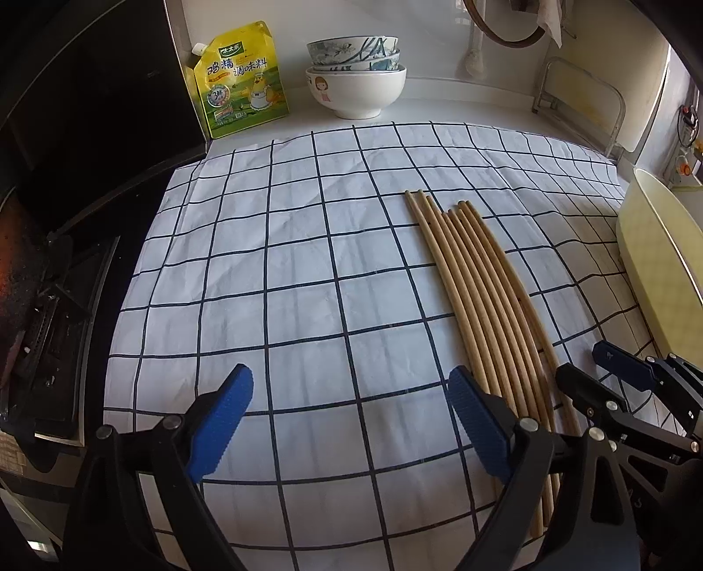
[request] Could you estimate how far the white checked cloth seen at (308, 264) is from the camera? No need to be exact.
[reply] 0.18 meters
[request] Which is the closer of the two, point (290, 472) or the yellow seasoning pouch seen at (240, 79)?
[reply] point (290, 472)
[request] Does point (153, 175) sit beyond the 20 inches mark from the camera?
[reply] no
